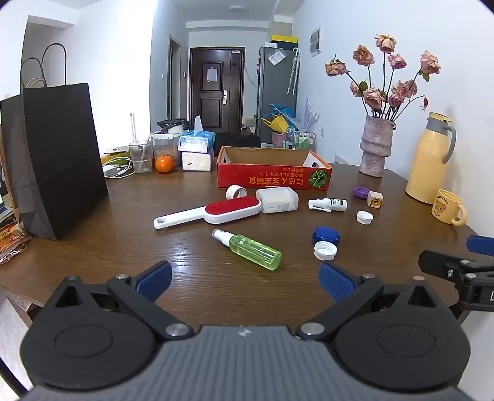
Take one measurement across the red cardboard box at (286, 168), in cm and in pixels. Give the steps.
Real size ~ 32.2 cm
Opposite edges: (217, 166), (331, 170)
Size in pixels = sqrt((331 - 217)**2 + (170 - 166)**2) = 114 px
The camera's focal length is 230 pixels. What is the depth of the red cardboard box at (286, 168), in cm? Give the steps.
Distance = focal length * real size / size in pixels = 230 * 32.2 / 114 = 65.0 cm
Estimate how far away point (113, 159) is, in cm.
77.2
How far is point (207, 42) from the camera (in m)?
3.91
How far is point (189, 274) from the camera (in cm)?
33.5
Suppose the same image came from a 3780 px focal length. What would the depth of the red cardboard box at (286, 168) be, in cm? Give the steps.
Distance = focal length * real size / size in pixels = 3780 * 32.2 / 114 = 1067.7 cm
